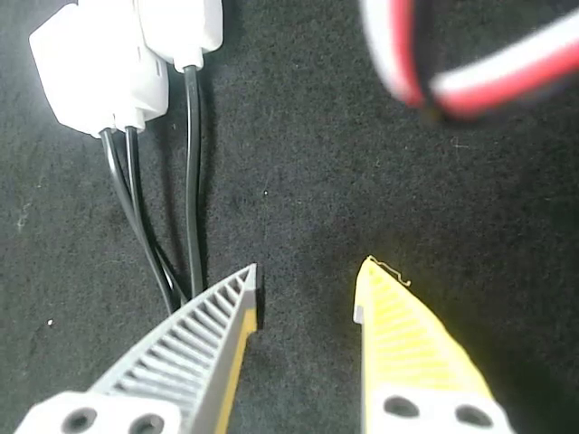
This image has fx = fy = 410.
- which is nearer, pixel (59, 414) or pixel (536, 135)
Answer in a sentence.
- Looking at pixel (59, 414) and pixel (536, 135), the camera sits closer to pixel (59, 414).
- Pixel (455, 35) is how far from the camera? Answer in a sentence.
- Pixel (455, 35) has a depth from the camera of 14.1 centimeters.
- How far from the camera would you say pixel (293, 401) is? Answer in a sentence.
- The distance between the lens and pixel (293, 401) is 14.4 centimeters.
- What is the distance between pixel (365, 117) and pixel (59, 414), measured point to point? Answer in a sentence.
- The distance of pixel (365, 117) from pixel (59, 414) is about 12.4 centimeters.
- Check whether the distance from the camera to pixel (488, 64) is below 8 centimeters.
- No
